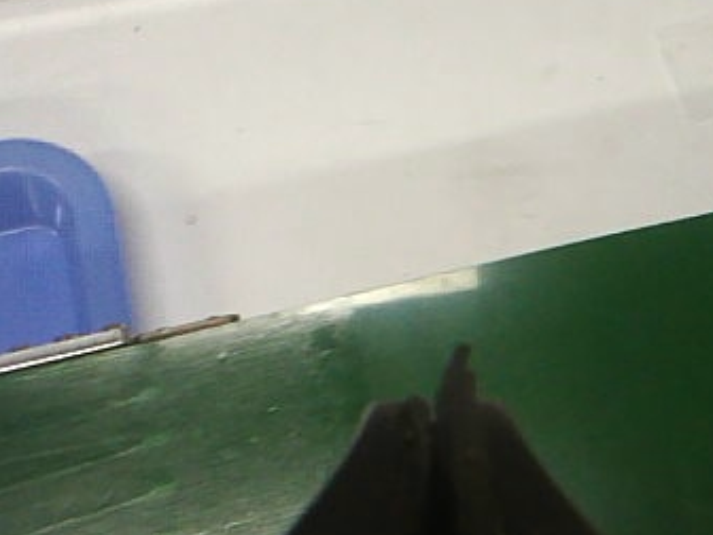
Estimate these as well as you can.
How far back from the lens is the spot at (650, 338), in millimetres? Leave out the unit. 337
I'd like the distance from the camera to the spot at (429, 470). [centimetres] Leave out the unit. 11.0
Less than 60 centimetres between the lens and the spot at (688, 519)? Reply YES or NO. YES
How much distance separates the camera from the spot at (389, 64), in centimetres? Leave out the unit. 44.8
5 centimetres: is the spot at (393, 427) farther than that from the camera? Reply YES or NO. YES
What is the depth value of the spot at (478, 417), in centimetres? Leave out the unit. 11.3
